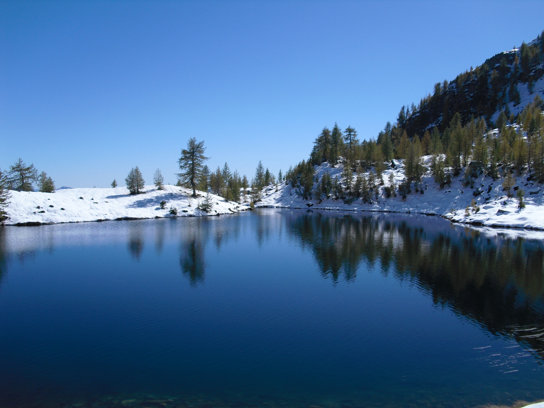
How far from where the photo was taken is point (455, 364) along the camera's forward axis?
12.1 meters

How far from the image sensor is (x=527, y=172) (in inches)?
2908

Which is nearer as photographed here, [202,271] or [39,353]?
[39,353]

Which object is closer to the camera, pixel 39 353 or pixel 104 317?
pixel 39 353

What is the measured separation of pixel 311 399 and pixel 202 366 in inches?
181

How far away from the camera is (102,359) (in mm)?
12016

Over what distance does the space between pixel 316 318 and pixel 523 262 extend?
26492mm

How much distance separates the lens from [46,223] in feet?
192

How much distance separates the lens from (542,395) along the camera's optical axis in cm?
1007

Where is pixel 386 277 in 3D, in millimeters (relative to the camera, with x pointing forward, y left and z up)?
(25062, -10109, -6466)

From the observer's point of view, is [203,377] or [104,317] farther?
[104,317]

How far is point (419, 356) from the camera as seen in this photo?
41.4 feet

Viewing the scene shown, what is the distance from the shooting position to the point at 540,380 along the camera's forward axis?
36.2 ft

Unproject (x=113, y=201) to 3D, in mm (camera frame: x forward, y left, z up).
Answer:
(75188, 42155, 652)

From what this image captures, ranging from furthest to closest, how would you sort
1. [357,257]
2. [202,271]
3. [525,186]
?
[525,186]
[357,257]
[202,271]

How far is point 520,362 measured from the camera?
40.0 ft

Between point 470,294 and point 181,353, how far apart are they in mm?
20058

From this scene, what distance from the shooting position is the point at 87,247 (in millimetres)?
35656

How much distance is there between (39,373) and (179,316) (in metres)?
6.54

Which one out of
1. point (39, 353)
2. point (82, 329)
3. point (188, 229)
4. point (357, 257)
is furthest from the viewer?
point (188, 229)

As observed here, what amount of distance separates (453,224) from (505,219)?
930cm

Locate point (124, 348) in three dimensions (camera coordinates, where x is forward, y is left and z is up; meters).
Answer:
(12.87, 6.70, -6.55)

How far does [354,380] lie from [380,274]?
16.4 m
